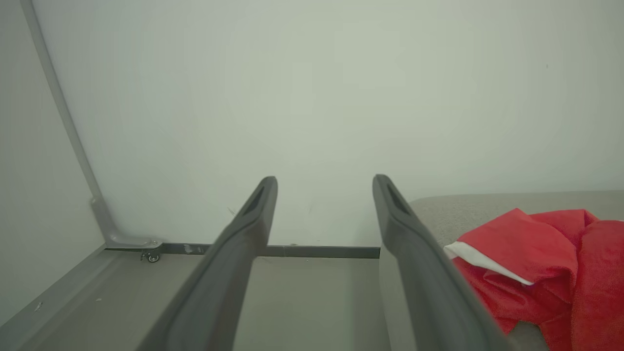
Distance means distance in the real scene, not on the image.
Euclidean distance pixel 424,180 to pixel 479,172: 6 inches.
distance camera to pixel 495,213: 17 inches.
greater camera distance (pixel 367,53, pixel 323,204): Pixel 323,204.
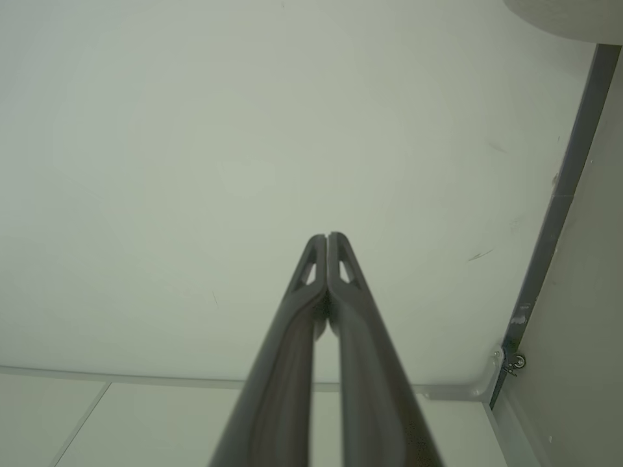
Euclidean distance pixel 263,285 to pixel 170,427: 19 inches.
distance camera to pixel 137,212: 30 inches.
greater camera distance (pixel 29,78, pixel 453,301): Pixel 453,301.
